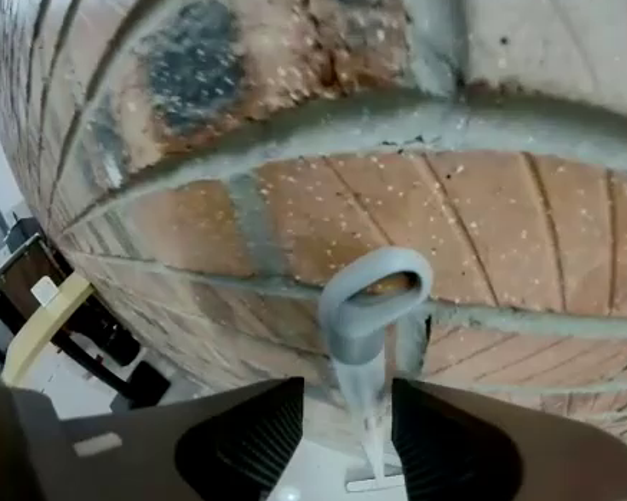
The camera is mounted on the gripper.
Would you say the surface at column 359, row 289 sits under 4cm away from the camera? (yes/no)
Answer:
no
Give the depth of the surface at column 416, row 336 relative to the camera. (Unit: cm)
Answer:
7.9cm
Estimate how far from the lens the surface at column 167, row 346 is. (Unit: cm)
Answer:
50.7cm
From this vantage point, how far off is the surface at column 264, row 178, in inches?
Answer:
2.6in
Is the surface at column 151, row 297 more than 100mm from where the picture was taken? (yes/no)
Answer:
yes
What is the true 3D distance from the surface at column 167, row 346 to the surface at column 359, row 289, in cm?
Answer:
64.0cm
